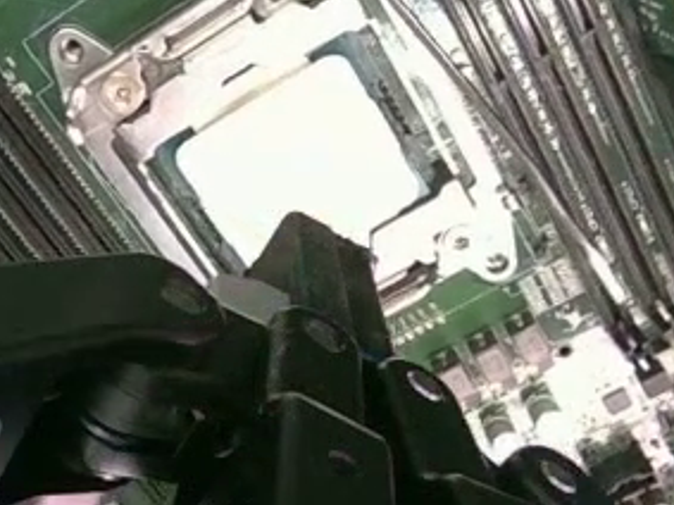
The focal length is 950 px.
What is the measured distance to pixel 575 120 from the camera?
220 mm

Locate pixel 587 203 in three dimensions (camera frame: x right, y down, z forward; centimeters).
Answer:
(5.8, -1.1, 23.0)

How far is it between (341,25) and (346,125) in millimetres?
21

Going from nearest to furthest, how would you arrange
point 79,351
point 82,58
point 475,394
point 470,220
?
point 79,351, point 82,58, point 470,220, point 475,394

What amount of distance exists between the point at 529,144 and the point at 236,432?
0.13 m

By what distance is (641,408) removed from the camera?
0.26m

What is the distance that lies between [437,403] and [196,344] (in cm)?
3.6

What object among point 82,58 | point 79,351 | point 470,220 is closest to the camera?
point 79,351

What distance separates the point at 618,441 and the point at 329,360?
0.17 m

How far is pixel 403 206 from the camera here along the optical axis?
0.720 ft

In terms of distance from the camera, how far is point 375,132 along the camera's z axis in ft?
0.69

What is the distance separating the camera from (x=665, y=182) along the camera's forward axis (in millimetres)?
228

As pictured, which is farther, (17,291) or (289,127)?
(289,127)

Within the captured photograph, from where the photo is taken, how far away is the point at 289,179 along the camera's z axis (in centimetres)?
21.3

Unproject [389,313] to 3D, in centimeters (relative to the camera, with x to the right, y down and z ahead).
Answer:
(1.2, 1.5, 23.0)

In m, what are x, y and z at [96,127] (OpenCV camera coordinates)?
(-0.054, -0.028, 0.209)

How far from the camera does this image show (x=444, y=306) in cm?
23.9

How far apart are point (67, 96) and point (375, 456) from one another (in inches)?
5.38

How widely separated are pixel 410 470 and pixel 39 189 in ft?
0.45

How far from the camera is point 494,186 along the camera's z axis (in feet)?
0.74

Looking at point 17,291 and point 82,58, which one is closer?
point 17,291

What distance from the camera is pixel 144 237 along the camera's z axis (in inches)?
8.76

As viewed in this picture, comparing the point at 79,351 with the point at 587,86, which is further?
the point at 587,86
